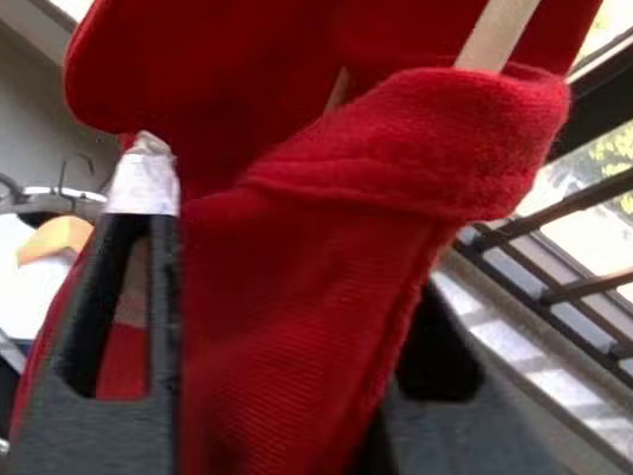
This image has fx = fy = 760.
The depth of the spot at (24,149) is 1321 millimeters.
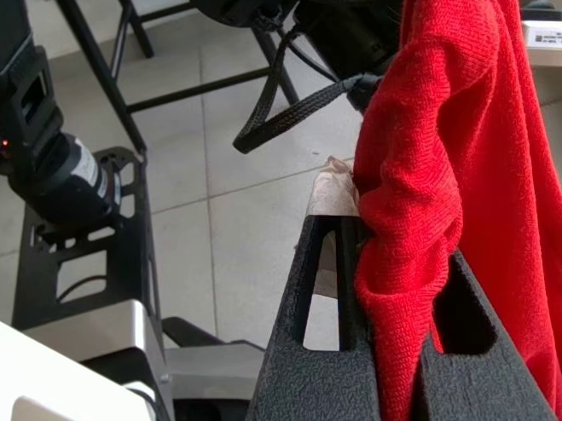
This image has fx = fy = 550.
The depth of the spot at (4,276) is 1332 millimeters.
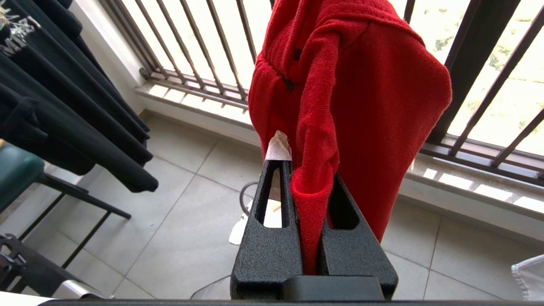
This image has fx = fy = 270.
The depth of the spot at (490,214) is 1017 millimeters.
